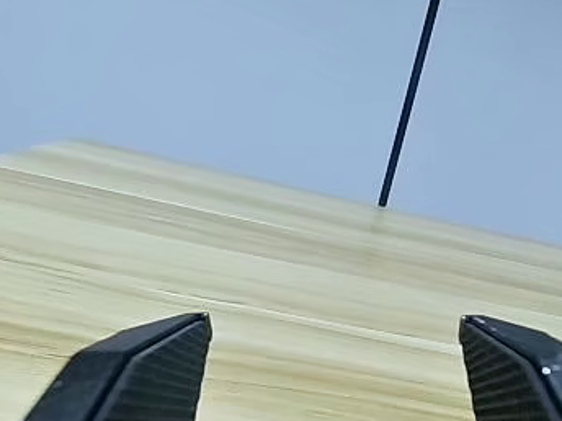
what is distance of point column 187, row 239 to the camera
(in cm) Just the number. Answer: 50.3
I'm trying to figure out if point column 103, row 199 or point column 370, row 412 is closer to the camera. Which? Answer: point column 370, row 412
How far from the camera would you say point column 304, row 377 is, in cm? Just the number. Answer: 29.9
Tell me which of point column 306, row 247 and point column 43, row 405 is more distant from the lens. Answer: point column 306, row 247
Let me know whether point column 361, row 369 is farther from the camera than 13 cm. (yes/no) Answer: Yes.
